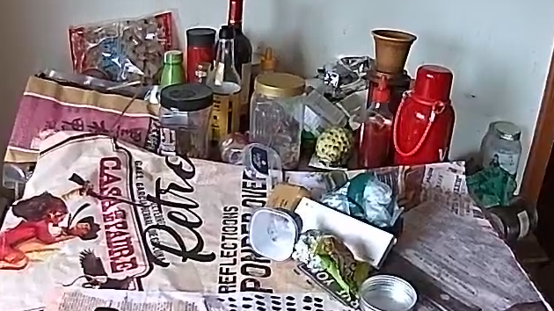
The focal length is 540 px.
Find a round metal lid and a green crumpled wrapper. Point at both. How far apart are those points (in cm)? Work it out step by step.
Round metal lid: at (387, 297), depth: about 66.9 cm
Green crumpled wrapper: at (335, 259), depth: about 65.0 cm
Gap in the image plane: about 8.3 cm
Depth gap = 66.9 - 65.0 = 1.9 cm
Total distance = sqrt(gap in the image plane^2 + depth gap^2) = sqrt(8.3^2 + 1.9^2) = 8.5 cm
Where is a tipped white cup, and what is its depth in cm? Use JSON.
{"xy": [273, 230], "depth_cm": 70.6}
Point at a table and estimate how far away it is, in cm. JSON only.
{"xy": [144, 300], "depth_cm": 60.9}
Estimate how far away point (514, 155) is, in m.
1.319
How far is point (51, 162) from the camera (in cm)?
76.5
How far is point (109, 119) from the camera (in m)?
0.889
